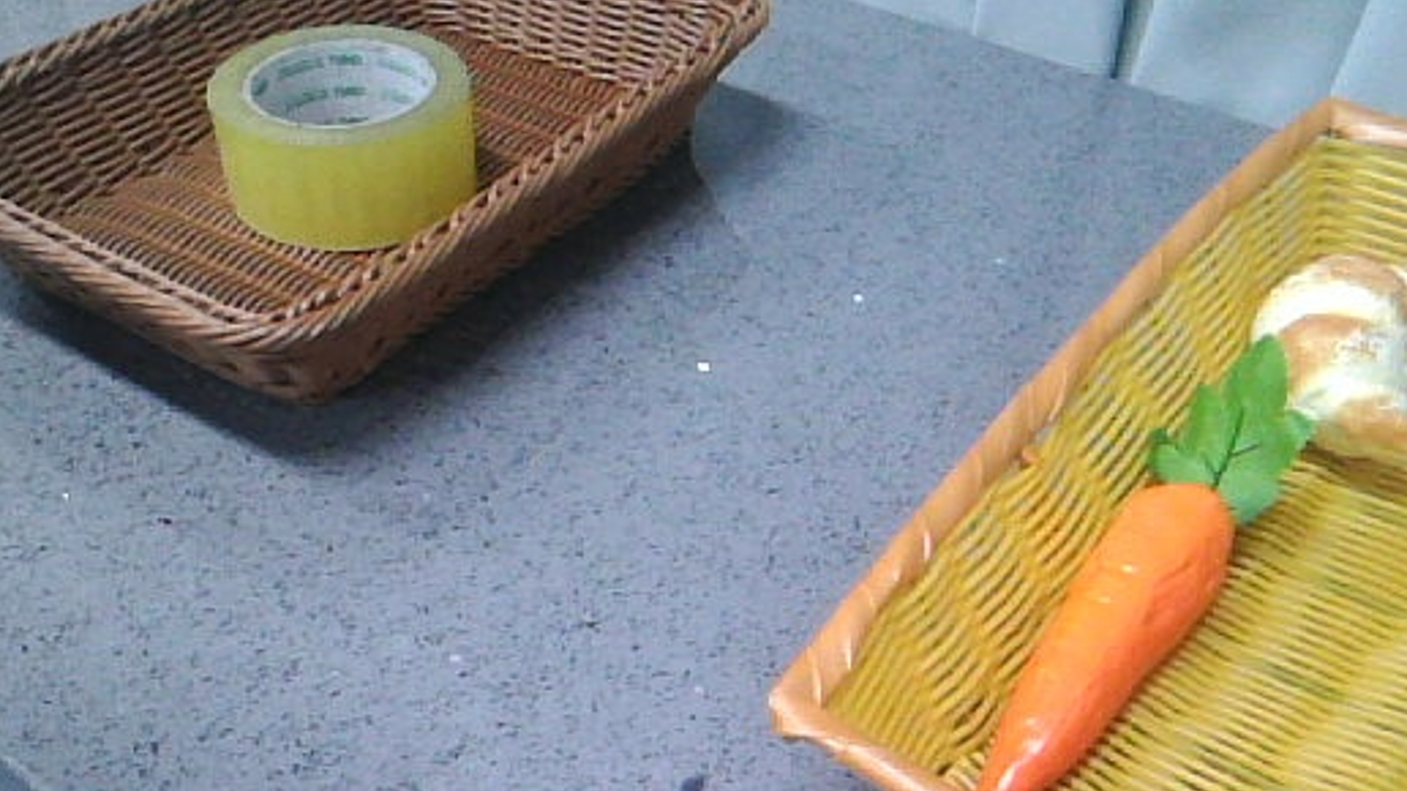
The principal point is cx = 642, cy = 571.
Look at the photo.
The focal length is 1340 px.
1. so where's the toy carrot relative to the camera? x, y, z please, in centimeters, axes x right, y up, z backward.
(15.4, -0.2, -40.8)
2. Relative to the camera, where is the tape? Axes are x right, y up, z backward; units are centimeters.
(-10.9, 16.9, -54.8)
